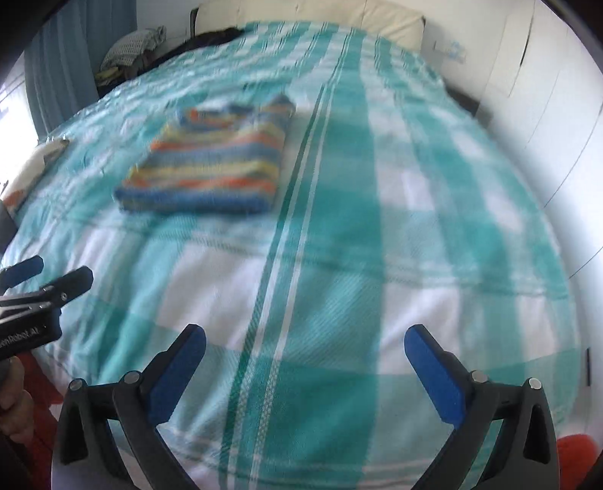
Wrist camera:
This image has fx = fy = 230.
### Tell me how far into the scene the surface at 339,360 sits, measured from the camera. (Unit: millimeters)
around 145 mm

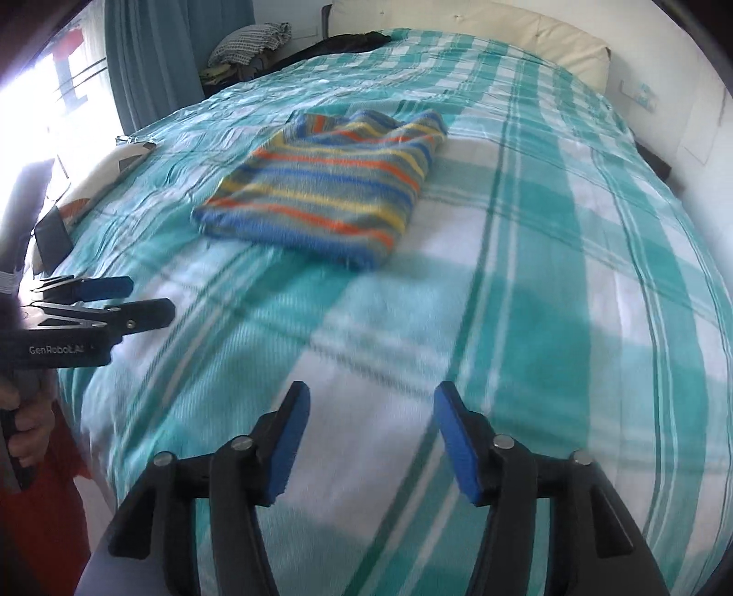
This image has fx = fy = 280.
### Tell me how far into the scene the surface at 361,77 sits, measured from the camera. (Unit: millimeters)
around 662 mm

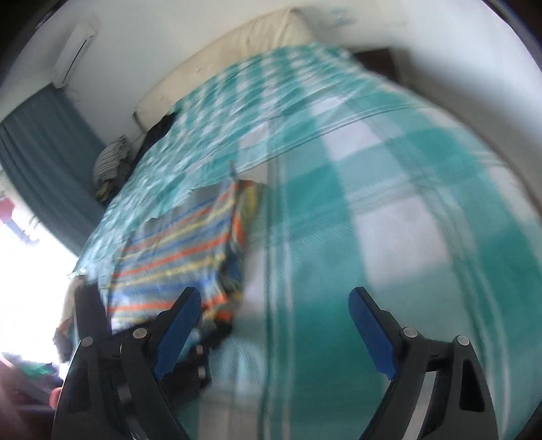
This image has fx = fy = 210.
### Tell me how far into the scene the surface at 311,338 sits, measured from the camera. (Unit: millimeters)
around 150 mm

